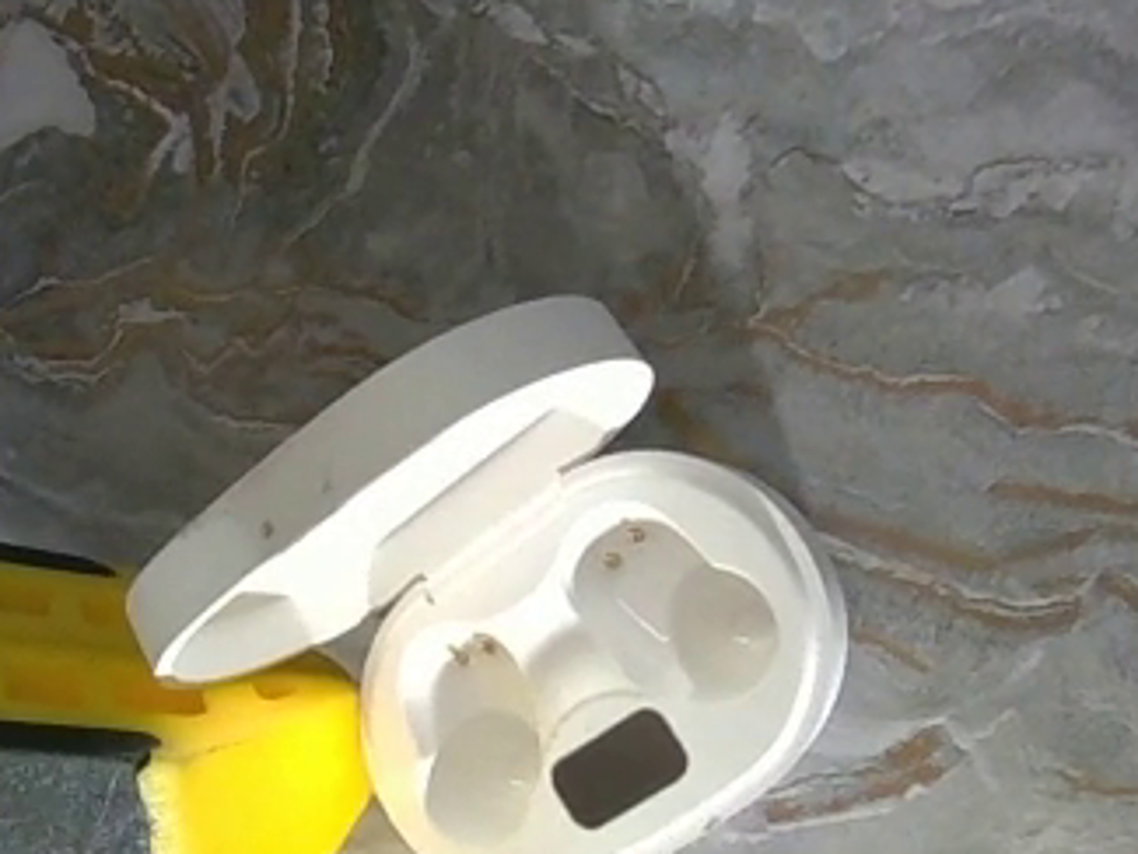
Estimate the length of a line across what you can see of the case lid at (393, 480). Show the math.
Real size ≈ 5.4 cm
Endpoints: (146, 650), (617, 327)
Size in the image = √((617 - 146)² + (650 - 327)²) = 571 px
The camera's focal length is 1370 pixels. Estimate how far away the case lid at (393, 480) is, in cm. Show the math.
Depth = focal length · real size / size in the image = 1370 · 5.4 / 571 = 13.0 cm
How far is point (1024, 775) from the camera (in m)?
0.148
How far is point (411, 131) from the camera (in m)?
0.170
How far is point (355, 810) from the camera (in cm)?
16.3
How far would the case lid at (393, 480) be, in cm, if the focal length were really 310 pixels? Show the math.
Depth = focal length · real size / size in the image = 310 · 5.4 / 571 = 2.9 cm
